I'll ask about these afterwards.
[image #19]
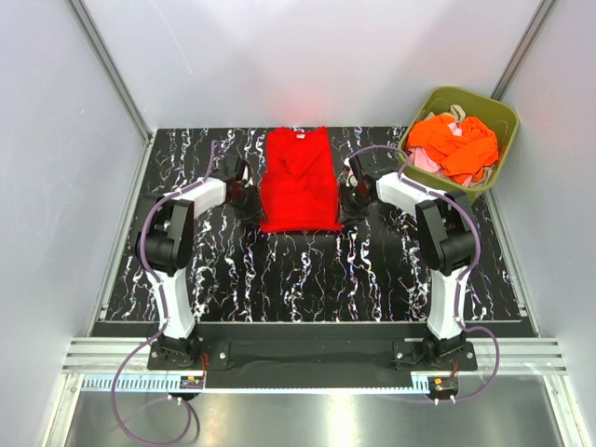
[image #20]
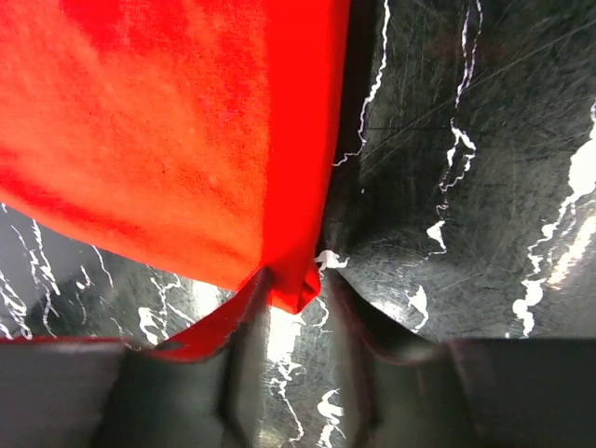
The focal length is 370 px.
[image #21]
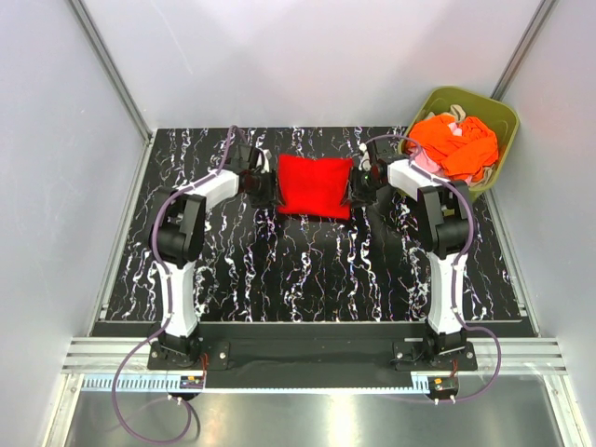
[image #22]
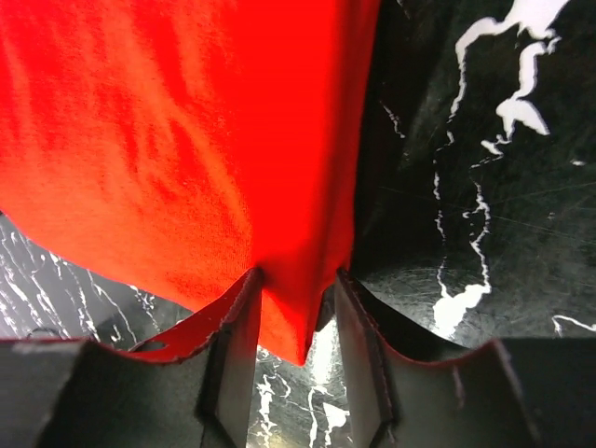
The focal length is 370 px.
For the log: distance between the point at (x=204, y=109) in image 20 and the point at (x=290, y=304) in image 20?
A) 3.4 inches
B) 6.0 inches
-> A)
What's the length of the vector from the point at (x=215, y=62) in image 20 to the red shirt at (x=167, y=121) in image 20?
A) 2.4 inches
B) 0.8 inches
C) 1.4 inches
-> C)
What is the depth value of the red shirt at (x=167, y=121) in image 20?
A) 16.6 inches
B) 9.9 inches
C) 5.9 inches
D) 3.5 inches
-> C)
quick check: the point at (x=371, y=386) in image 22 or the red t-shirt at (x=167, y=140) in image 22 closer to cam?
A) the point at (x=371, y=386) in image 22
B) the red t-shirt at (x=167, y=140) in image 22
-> A)
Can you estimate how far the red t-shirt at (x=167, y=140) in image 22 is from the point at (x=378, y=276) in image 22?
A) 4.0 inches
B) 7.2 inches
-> A)
